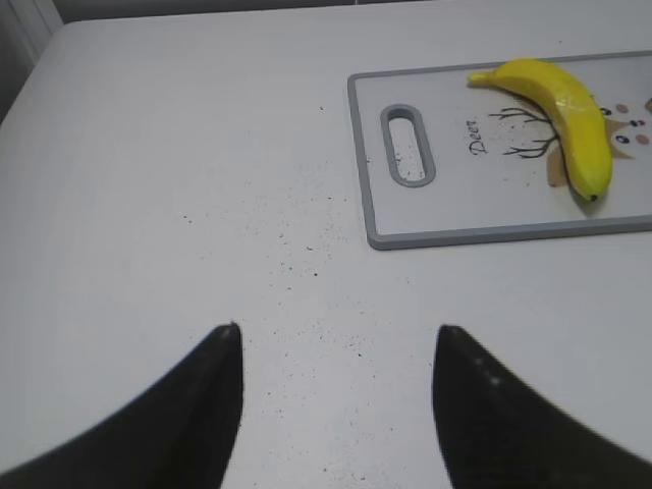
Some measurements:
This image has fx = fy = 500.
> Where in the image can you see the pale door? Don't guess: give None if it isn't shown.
None
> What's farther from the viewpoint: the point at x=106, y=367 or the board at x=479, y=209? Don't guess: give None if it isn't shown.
The board at x=479, y=209.
